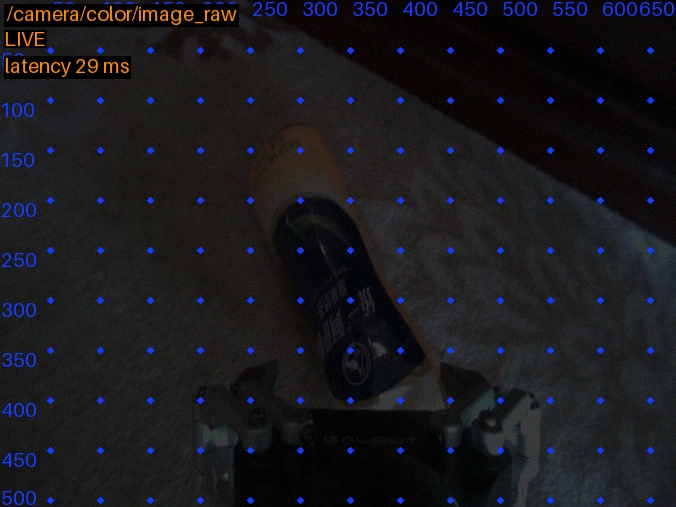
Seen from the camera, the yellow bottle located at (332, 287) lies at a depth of 19.6 centimetres.
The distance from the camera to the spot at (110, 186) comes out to 28.1 centimetres.
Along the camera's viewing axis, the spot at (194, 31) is 38.1 centimetres out.
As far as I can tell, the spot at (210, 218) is 28.0 centimetres from the camera.
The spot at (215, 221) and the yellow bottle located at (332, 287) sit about 13.4 centimetres from each other.
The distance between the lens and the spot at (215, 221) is 27.9 centimetres.
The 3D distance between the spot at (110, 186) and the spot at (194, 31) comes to 17.7 centimetres.
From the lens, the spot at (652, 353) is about 29.0 centimetres away.
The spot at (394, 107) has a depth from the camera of 37.4 centimetres.
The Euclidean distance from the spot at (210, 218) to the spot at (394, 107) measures 21.3 centimetres.
